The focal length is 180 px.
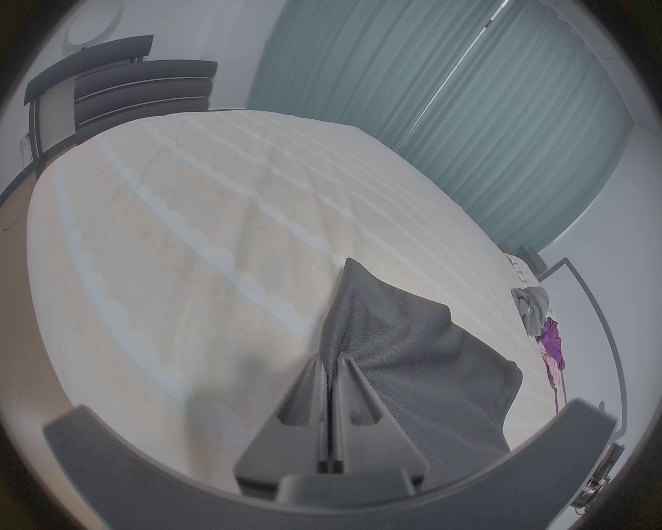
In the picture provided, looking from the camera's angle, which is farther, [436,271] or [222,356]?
[436,271]

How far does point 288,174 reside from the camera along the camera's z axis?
0.737 feet

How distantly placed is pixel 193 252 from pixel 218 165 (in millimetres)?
133

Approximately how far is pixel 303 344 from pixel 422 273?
196mm

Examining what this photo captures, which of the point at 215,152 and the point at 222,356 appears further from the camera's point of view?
the point at 215,152

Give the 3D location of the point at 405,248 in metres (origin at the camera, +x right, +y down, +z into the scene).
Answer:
(0.111, -0.024, 0.250)

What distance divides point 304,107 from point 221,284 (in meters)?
1.889

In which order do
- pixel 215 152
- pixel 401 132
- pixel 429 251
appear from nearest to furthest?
pixel 215 152
pixel 429 251
pixel 401 132

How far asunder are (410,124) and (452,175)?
0.526m

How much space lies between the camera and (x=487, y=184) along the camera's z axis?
108.3 centimetres

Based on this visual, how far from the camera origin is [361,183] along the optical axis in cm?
32.6

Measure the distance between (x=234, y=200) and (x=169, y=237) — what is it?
0.070 meters

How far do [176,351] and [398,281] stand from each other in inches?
8.16

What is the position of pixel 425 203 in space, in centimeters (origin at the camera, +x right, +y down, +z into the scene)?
(28.8, -18.5, 48.3)

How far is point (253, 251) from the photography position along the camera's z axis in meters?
0.132

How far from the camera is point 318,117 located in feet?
4.324

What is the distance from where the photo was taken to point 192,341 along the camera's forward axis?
8.0 cm

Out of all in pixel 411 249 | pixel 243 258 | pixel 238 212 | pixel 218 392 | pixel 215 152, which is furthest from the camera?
pixel 411 249

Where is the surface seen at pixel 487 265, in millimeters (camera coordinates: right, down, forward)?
(535, -1, 487)

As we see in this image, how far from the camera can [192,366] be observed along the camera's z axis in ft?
0.239

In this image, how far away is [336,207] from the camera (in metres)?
0.223

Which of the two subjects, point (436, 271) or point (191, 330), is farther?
point (436, 271)

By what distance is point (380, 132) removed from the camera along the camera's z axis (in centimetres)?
121.7
